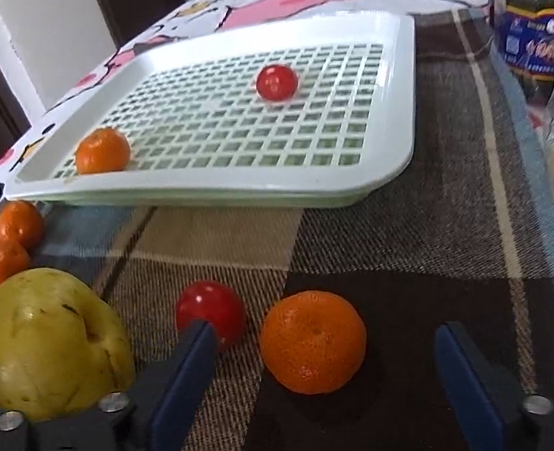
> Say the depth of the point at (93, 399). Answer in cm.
Its depth is about 11.2 centimeters.
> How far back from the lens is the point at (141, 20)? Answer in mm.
I'd say 2023 millimeters.
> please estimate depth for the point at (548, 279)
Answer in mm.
Approximately 135 millimeters.
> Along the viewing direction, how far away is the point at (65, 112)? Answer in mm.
Approximately 489 millimeters.
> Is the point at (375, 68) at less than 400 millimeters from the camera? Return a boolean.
True
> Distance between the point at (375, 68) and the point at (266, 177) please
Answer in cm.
approx 17.1 centimeters
